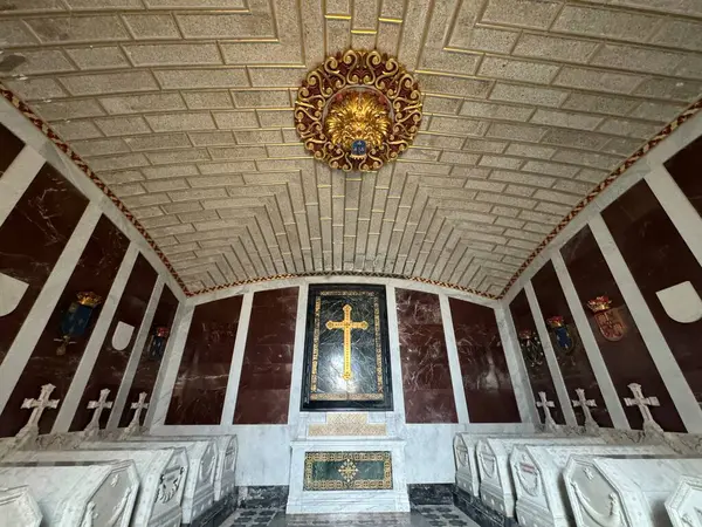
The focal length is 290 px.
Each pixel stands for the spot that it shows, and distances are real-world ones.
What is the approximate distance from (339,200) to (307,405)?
3753 mm

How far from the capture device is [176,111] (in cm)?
320

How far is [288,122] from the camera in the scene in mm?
3490

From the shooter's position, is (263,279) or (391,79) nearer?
(391,79)

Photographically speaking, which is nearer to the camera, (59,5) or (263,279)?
(59,5)

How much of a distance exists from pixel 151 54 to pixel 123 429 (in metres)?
5.17

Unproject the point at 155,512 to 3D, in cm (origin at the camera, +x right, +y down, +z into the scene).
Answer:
(-187, 237, 280)

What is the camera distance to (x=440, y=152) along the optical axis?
382 centimetres

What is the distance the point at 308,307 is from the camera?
627 centimetres

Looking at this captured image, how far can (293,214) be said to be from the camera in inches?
190

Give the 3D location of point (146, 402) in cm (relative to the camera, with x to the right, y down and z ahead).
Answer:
(-353, 239, 507)

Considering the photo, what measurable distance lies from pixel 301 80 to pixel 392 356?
16.1 feet

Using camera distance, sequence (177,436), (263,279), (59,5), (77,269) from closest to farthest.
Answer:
(59,5) < (77,269) < (177,436) < (263,279)

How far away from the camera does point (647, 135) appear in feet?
10.7

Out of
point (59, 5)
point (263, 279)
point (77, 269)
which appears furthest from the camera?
point (263, 279)

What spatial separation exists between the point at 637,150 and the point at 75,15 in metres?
5.71

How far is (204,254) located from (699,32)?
21.6 feet

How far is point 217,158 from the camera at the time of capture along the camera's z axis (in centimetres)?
379

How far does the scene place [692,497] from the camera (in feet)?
5.79

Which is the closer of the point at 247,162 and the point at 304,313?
the point at 247,162

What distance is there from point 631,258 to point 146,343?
23.6 feet

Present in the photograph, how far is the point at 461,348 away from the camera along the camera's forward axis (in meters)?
6.09

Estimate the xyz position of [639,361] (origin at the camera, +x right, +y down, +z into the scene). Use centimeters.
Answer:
(345, 117, 351)
